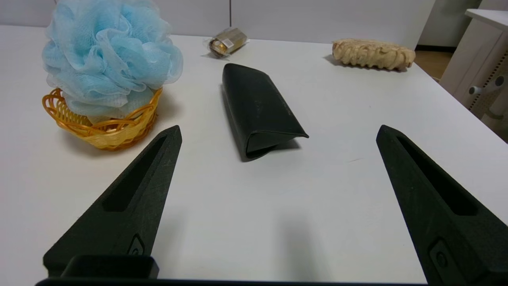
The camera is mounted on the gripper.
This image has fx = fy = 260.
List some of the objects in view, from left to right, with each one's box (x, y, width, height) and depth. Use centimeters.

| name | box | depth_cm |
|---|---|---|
| yellow wicker basket | [42, 88, 120, 63] | 24.8 |
| blue mesh bath sponge | [42, 0, 141, 118] | 23.3 |
| small wrapped snack | [207, 27, 41, 31] | 50.5 |
| small wrapped snack | [333, 39, 83, 31] | 47.6 |
| white cabinet | [440, 0, 68, 142] | 126.8 |

